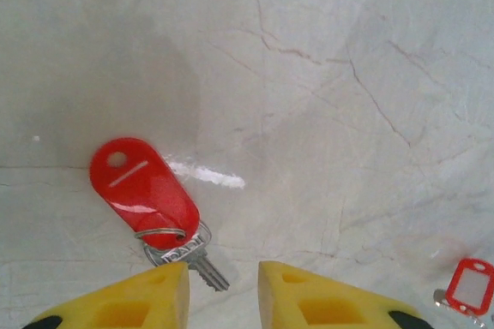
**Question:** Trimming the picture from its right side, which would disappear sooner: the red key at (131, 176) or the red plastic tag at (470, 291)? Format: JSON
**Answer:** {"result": "the red plastic tag"}

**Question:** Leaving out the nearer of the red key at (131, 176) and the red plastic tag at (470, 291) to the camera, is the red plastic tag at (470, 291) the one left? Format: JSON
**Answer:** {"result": "yes"}

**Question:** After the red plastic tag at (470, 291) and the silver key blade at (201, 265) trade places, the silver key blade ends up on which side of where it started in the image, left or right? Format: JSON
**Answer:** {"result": "right"}

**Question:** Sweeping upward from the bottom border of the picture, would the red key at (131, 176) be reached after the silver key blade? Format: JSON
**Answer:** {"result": "yes"}

